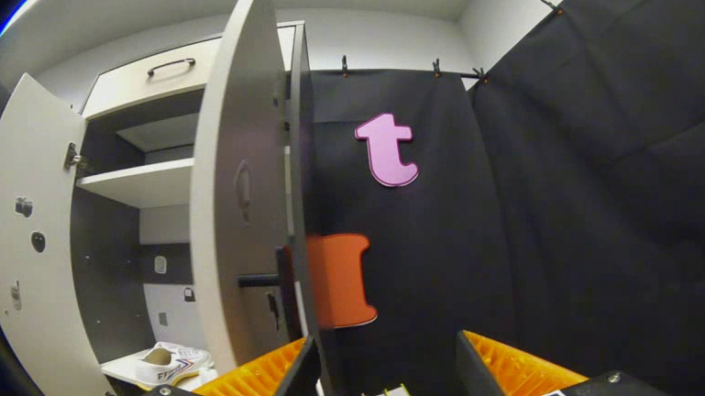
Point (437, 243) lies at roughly 84.9 cm from the camera.
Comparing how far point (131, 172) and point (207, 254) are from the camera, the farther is point (131, 172).
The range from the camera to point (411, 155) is 94.1 cm.
